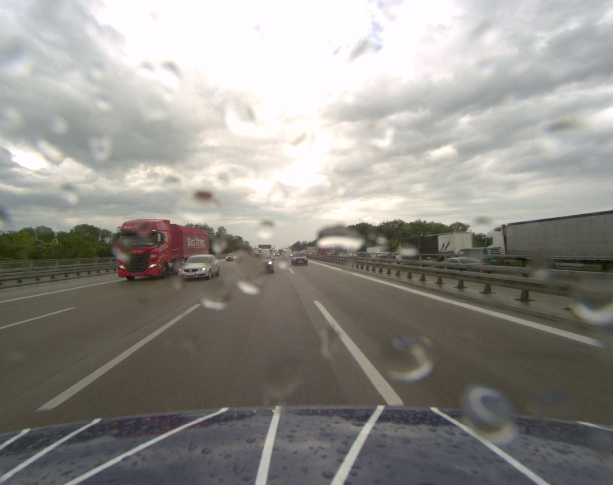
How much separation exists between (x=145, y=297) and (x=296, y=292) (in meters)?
5.94

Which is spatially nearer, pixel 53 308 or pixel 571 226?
pixel 53 308

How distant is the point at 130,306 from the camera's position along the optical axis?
916 cm

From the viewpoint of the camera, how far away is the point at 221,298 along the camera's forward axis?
10679 mm

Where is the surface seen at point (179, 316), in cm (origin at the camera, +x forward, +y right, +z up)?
(771, -345, -198)

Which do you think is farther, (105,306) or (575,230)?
(575,230)

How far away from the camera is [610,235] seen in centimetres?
1940

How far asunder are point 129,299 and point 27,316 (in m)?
3.18

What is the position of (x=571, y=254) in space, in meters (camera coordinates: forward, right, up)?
(21.72, 17.26, -0.83)

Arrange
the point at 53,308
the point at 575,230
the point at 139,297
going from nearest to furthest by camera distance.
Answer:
1. the point at 53,308
2. the point at 139,297
3. the point at 575,230

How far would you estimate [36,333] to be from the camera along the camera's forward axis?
19.9 ft

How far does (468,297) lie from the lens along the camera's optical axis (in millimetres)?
9793

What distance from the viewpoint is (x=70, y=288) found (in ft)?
48.0

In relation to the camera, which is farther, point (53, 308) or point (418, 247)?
point (418, 247)

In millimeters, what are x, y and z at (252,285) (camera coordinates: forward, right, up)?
(14558, -2771, -2093)

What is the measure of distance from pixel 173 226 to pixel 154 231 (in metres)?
4.91

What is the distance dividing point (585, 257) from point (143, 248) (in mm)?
27348

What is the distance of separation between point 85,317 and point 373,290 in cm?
997

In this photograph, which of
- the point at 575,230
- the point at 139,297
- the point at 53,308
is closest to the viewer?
the point at 53,308

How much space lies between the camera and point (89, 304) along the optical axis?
975 cm

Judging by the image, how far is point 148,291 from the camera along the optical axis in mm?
12675

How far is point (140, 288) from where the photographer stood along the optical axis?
1407cm

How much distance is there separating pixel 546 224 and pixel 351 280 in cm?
1676
